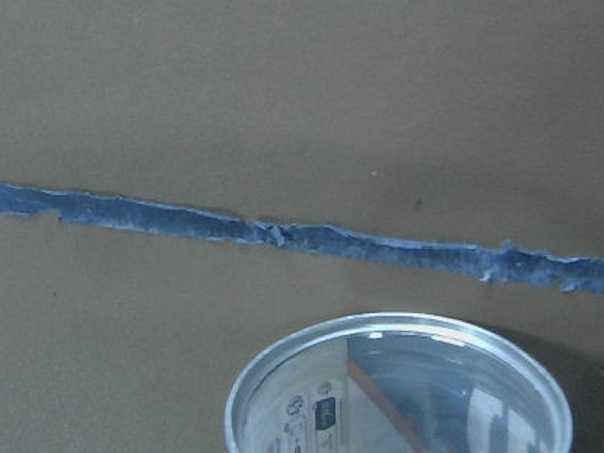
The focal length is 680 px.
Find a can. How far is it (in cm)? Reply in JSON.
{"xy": [368, 417], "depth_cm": 17.8}
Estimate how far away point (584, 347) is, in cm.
18.3
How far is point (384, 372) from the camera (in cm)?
18.0
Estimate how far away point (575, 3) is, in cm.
15.8
